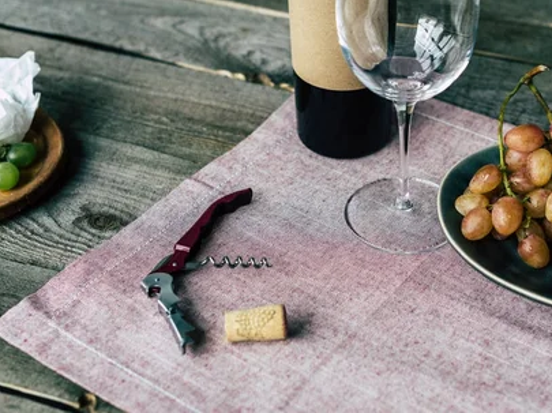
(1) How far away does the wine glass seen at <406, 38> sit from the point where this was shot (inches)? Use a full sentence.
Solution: The camera sees the wine glass seen at <406, 38> at a depth of 34.7 inches.
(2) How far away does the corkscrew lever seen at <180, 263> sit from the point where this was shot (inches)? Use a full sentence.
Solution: The camera sees the corkscrew lever seen at <180, 263> at a depth of 35.8 inches.
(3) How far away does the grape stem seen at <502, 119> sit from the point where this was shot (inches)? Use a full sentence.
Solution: The camera sees the grape stem seen at <502, 119> at a depth of 35.8 inches.
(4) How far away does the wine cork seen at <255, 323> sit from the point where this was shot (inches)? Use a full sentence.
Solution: The camera sees the wine cork seen at <255, 323> at a depth of 33.7 inches.
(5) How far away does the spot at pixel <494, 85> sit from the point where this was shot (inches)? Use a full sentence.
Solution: The camera sees the spot at pixel <494, 85> at a depth of 44.3 inches.
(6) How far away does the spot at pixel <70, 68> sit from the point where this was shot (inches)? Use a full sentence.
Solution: The camera sees the spot at pixel <70, 68> at a depth of 45.2 inches.
